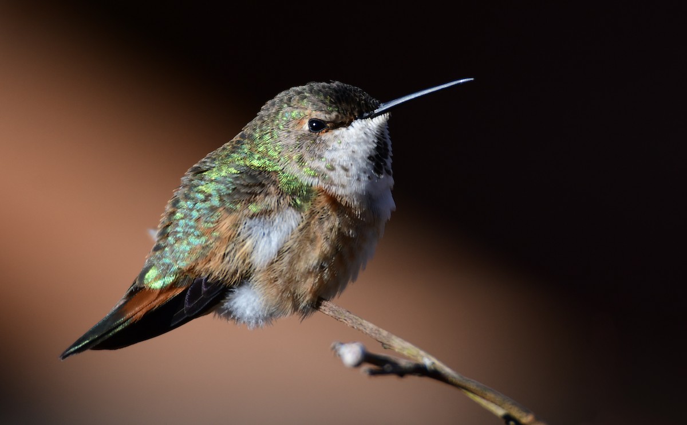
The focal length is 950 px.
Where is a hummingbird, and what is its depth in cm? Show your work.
Location: (265, 219)
Opposite edges: (59, 357), (472, 78)
Size in the image = sqrt((472 - 59)**2 + (357 - 78)**2) = 498 px
True size ~ 7.5 cm
Distance from the camera = focal length * true size / size in the image = 950 * 7.5 / 498 = 14.3 cm
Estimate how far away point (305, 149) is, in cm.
14.6
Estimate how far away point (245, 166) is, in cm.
14.7
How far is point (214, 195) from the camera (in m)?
0.143
